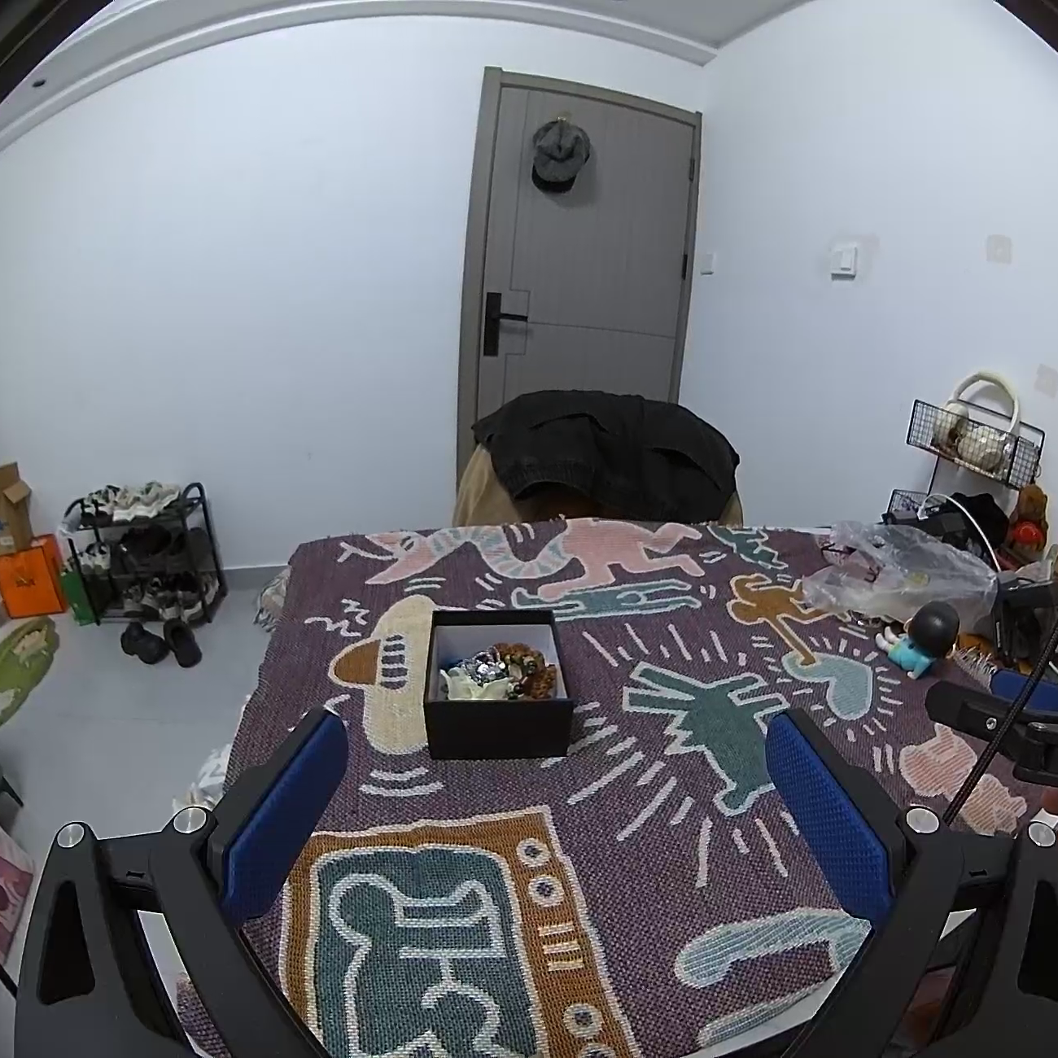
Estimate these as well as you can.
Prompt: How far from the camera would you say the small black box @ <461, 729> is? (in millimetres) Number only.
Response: 333

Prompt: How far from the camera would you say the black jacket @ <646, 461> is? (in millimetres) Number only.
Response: 875

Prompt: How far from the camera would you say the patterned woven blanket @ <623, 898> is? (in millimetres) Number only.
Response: 255

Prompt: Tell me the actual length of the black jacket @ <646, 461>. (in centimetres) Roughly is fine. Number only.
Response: 49

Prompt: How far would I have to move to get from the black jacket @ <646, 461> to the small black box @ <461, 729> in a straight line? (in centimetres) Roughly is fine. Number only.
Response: 66

